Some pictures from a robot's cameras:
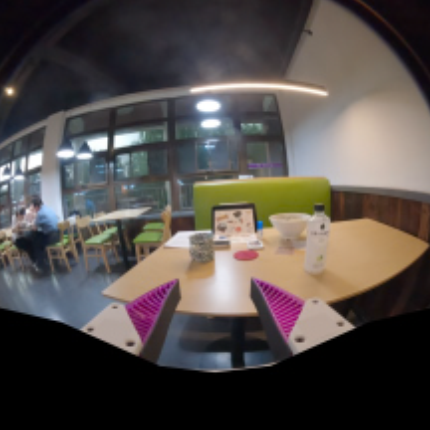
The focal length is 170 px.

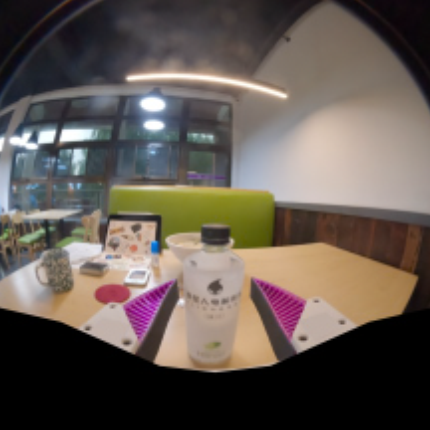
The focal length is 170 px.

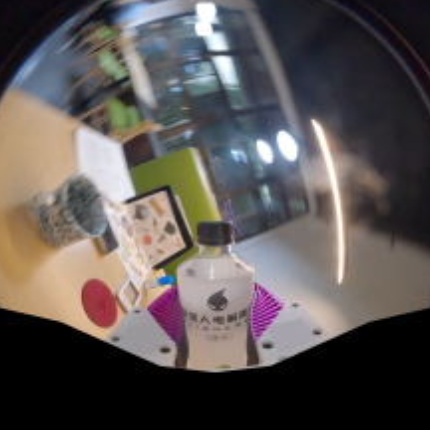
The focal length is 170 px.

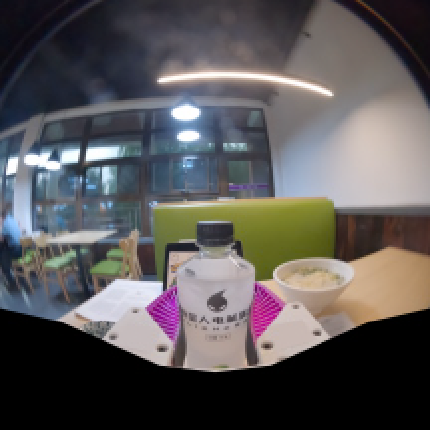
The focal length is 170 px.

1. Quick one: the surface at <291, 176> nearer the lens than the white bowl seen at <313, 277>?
No
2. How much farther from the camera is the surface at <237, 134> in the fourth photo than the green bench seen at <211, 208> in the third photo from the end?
1.7 m
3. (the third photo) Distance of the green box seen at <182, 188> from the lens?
~1.0 m
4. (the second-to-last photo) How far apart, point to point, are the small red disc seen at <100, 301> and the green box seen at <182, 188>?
~0.9 m
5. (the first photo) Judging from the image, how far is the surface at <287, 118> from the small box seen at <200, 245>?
~3.1 m
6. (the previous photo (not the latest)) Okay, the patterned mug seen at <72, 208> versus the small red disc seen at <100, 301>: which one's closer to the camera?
The patterned mug
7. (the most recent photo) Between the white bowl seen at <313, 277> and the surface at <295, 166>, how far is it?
~2.1 m
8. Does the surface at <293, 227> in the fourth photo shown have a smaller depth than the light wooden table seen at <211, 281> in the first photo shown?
No
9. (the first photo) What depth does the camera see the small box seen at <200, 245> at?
~0.6 m
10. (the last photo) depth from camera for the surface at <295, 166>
~2.1 m
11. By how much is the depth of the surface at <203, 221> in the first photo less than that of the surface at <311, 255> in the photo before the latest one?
0.5 m
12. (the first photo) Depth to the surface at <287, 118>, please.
~2.6 m
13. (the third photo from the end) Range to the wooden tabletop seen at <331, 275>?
~0.4 m
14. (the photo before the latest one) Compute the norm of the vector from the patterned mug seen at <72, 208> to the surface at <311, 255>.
~2.4 m
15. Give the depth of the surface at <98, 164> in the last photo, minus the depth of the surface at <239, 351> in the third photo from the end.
2.3 m
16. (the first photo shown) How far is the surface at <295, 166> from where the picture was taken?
~2.7 m
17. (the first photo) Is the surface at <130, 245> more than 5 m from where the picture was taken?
No
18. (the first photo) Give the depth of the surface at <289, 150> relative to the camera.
~2.9 m
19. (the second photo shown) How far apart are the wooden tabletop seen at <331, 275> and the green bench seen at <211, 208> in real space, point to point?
~0.9 m
